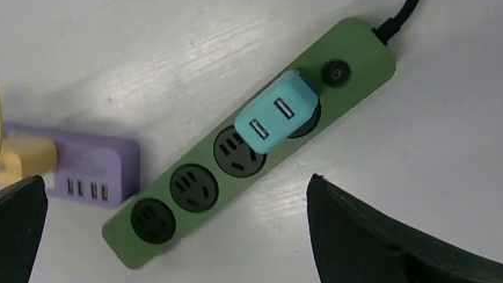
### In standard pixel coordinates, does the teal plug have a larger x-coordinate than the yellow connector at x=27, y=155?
Yes.

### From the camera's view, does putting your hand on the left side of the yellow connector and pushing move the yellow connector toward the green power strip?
Yes.

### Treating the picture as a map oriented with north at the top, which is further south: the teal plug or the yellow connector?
The yellow connector.

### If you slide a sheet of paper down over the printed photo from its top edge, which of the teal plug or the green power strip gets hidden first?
The green power strip.

